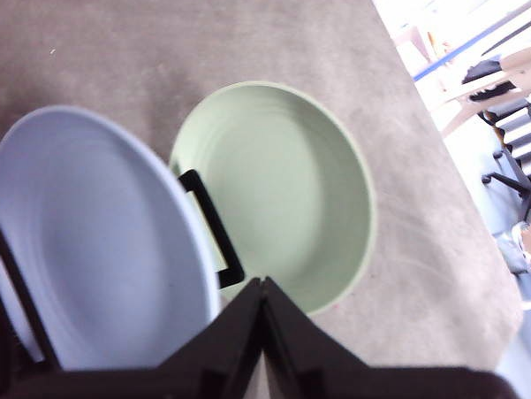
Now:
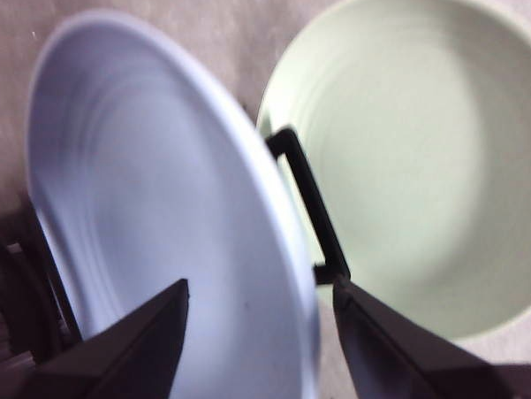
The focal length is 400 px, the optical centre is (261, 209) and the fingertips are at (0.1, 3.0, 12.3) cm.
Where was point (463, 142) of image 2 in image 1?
[308, 179]
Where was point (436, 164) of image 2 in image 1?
[294, 193]
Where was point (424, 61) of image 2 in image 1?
[280, 127]
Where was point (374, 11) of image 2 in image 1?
[245, 95]
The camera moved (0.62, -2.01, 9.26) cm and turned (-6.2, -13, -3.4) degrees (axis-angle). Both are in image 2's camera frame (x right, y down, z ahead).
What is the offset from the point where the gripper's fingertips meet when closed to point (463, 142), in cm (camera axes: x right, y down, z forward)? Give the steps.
In image 1: (308, 179)
Lens distortion: small
With the camera's turn undone = (308, 179) rotated by (6.2, 13, 3.4) degrees = (409, 138)
Parallax in x = 409 − 463 = -54 px
Pixels from centre = 409 − 261 = 148 px
Depth = (focal length × move right − pixels from centre × move ahead) / parallax = (400 × 0.62 − 148 × 9.26) / (-54) = (248 − 1370.48) / (-54) = -1122.48 / (-54) = 20.8 cm
Right of the camera = (x − centre x) × depth / focal length = (463 − 261) × 20.8 / 400 = 10.5 cm
Down from the camera = (y − centre y) × depth / focal length = (142 − 209) × 20.8 / 400 = -3.5 cm
From the fingertips = (right, down, depth) − fingertips = (10.5, -3.5, 20.8) − (0.1, 3.0, 12.3) = (10.4, -6.5, 8.5) cm
Between the fingers? no
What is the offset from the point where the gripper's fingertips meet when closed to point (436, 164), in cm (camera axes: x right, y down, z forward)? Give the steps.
In image 1: (294, 193)
Lens distortion: small
With the camera's turn undone = (294, 193) rotated by (6.2, 13, 3.4) degrees = (392, 152)
Parallax in x = 392 − 436 = -44 px
Pixels from centre = 392 − 261 = 131 px
Depth = (focal length × move right − pixels from centre × move ahead) / parallax = (400 × 0.62 − 131 × 9.26) / (-44) = (248 − 1213.06) / (-44) = -965.06 / (-44) = 21.9 cm
Right of the camera = (x − centre x) × depth / focal length = (436 − 261) × 21.9 / 400 = 9.6 cm
Down from the camera = (y − centre y) × depth / focal length = (164 − 209) × 21.9 / 400 = -2.5 cm
From the fingertips = (right, down, depth) − fingertips = (9.6, -2.5, 21.9) − (0.1, 3.0, 12.3) = (9.5, -5.5, 9.6) cm
Between the fingers? no
